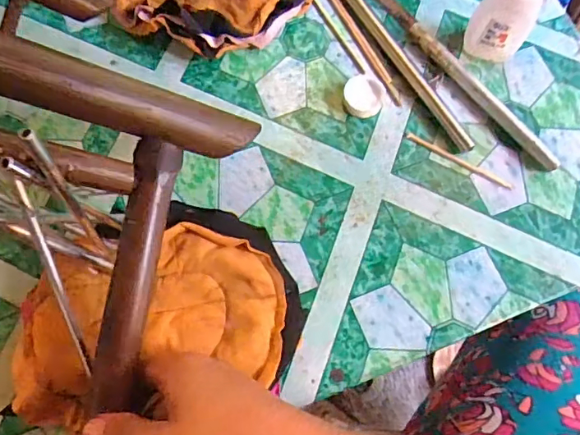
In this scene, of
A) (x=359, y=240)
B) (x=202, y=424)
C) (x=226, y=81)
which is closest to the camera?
(x=202, y=424)

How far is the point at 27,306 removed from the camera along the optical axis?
1.094 ft

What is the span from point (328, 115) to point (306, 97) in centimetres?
2.3

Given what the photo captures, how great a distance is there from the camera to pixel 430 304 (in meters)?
0.35

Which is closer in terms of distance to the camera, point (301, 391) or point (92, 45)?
point (301, 391)

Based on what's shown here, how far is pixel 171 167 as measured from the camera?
296mm

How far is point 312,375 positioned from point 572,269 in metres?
0.20

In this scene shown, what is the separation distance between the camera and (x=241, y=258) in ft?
1.12

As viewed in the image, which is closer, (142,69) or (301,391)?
(301,391)

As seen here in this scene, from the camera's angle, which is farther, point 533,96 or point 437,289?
point 533,96

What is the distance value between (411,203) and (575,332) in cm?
22.4

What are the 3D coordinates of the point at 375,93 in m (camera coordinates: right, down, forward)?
(0.067, -0.097, 0.393)

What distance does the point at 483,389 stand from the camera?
0.44 m

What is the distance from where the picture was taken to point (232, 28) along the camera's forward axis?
1.311 ft

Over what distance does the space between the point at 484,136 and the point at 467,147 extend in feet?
0.07

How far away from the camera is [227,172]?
1.233 ft

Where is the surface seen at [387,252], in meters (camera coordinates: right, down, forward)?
(0.070, 0.025, 0.361)

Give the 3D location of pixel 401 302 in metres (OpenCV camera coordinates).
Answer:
(0.078, 0.060, 0.350)

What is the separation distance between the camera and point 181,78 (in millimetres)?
398

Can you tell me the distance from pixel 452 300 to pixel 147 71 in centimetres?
29.1

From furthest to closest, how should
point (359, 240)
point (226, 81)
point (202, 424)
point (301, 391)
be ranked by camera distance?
1. point (226, 81)
2. point (359, 240)
3. point (301, 391)
4. point (202, 424)

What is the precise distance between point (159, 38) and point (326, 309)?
255 mm

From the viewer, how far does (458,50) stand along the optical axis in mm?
418
